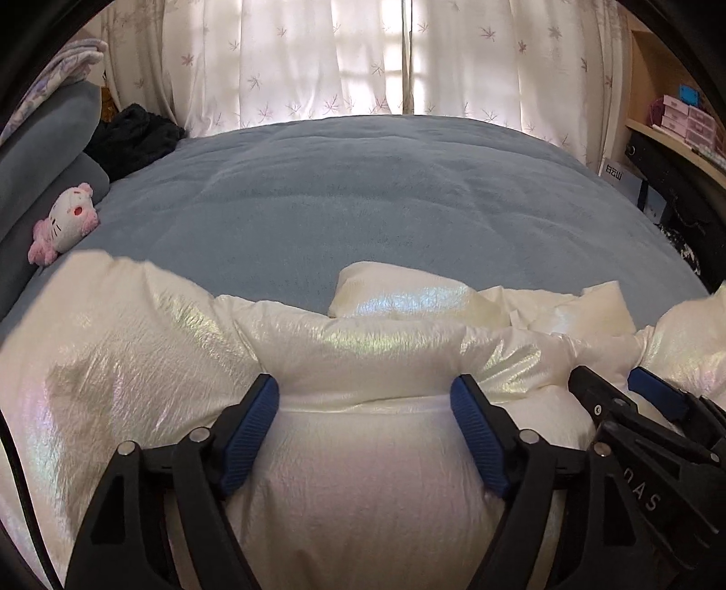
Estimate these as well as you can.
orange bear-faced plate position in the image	not in the image
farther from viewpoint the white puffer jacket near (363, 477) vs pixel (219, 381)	pixel (219, 381)
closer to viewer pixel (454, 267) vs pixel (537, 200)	pixel (454, 267)
